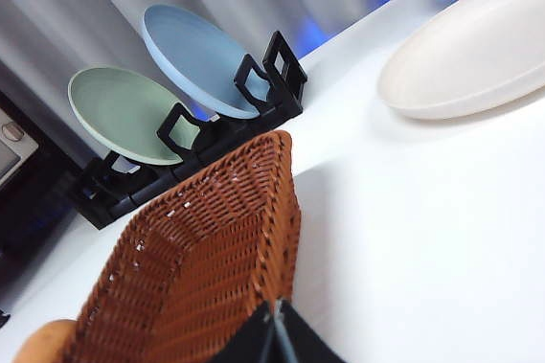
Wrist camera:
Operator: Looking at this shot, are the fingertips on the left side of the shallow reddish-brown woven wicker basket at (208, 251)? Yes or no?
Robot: no
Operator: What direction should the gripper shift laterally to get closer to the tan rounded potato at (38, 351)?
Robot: left
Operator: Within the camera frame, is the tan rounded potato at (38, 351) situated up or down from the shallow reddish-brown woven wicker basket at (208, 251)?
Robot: down
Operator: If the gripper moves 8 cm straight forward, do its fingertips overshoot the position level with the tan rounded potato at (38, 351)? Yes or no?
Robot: no
